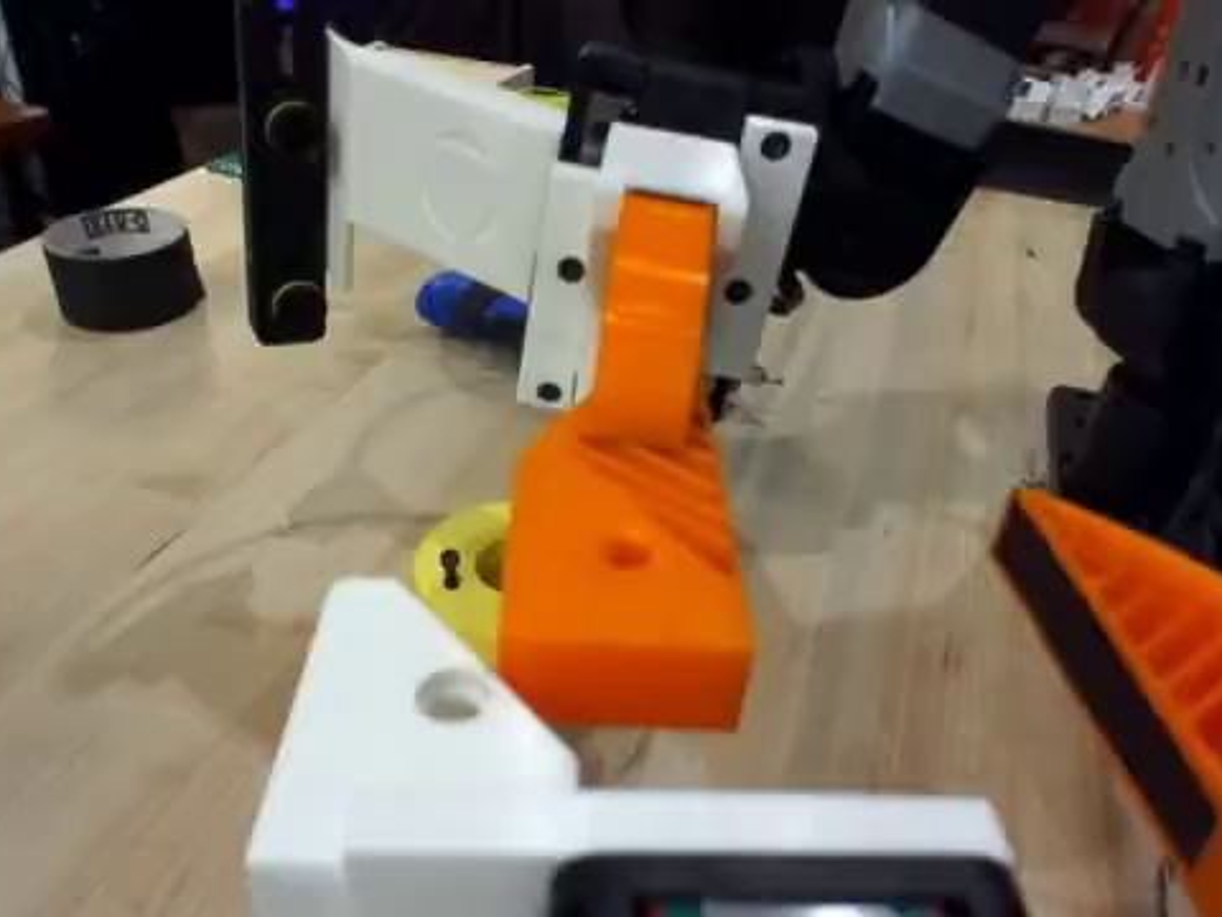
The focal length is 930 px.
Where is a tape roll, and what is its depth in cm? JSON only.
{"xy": [120, 266], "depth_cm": 55.7}
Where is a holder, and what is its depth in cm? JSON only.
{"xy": [469, 607], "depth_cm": 37.7}
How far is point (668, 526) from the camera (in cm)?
15.6
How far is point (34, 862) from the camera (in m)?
0.297
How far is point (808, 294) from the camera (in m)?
0.675
